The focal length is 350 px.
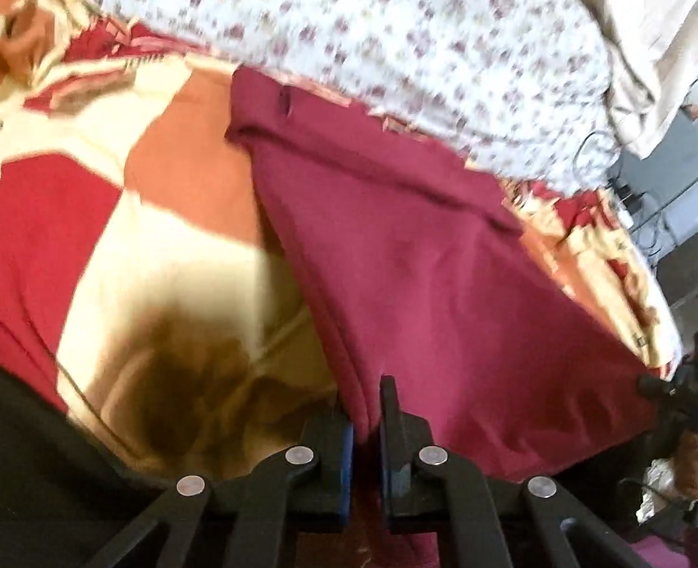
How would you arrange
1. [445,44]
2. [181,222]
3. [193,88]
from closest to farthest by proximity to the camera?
1. [181,222]
2. [193,88]
3. [445,44]

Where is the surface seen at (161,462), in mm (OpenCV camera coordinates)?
(-112, 103, 166)

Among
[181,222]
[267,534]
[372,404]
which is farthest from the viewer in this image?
[181,222]

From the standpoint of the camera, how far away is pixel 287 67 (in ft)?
1.553

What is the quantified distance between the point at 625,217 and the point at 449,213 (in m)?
0.825

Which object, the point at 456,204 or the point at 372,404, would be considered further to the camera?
the point at 456,204

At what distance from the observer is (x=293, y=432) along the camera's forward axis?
0.672ft

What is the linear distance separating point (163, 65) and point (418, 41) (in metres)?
0.431

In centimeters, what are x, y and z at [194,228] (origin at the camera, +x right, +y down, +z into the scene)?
(-10.6, -3.9, 22.2)

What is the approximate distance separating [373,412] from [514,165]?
75.3 centimetres

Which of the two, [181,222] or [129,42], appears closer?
[181,222]

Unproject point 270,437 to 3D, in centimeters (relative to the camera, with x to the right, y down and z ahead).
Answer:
(-4.9, 9.4, 19.7)

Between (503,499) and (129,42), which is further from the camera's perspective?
(129,42)

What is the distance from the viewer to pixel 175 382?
181 mm

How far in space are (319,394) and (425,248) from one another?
0.536 ft

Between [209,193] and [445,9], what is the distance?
1.924 ft

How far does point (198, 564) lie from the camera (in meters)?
0.047

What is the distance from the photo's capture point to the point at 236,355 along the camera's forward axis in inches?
8.02

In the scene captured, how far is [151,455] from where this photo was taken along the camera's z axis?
16.4cm

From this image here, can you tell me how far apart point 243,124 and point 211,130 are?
3.8cm

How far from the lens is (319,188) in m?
0.294

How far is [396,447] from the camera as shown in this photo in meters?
0.079

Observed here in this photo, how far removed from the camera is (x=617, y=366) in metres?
0.233
